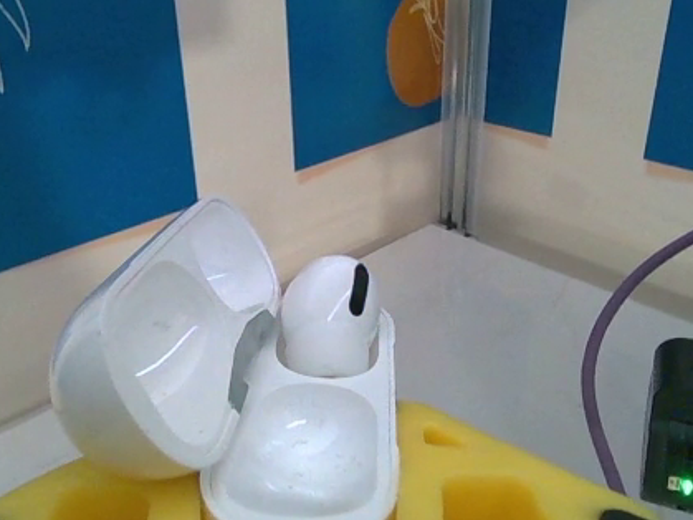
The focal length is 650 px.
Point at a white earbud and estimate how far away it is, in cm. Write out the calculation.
Position in the image: (331, 308)
Edges: (281, 317), (377, 317)
Apparent span = 377 - 281 = 96 px
True span: about 1.4 cm
Distance = focal length * true span / apparent span = 650 * 1.4 / 96 = 9.5 cm
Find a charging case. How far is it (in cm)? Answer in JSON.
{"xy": [174, 383], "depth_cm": 6.7}
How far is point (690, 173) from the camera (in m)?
0.67
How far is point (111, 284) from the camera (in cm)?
6.8
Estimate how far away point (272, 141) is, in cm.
69.5
